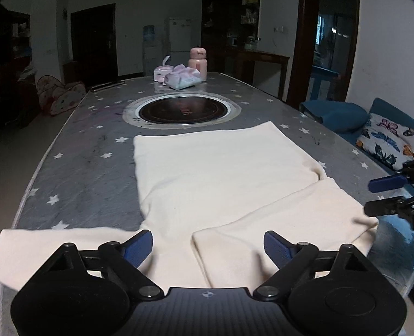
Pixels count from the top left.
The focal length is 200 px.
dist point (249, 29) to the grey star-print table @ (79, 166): 3.554 metres.
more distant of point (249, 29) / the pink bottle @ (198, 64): Point (249, 29).
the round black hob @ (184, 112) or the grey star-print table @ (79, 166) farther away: The round black hob.
